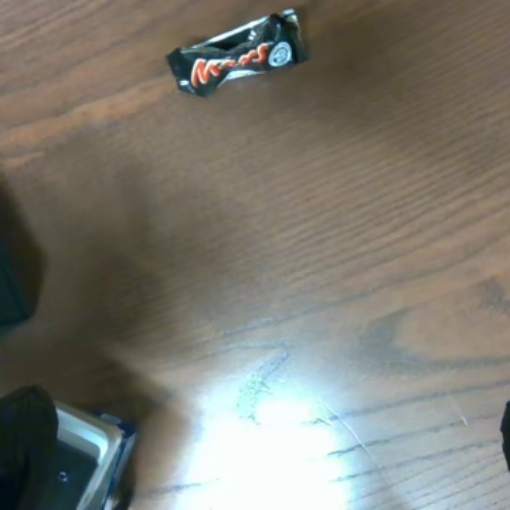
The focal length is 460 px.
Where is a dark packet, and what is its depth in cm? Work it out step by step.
Pixel: (261, 47)
Opposite edges: (175, 77), (299, 34)
Size in the image = sqrt((299 - 175)**2 + (77 - 34)**2) = 131 px
True size ~ 8.0 cm
Distance from the camera = focal length * true size / size in the image = 460 * 8.0 / 131 = 28.1 cm
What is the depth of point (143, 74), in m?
0.303
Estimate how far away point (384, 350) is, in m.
0.285
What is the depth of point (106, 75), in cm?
30.6
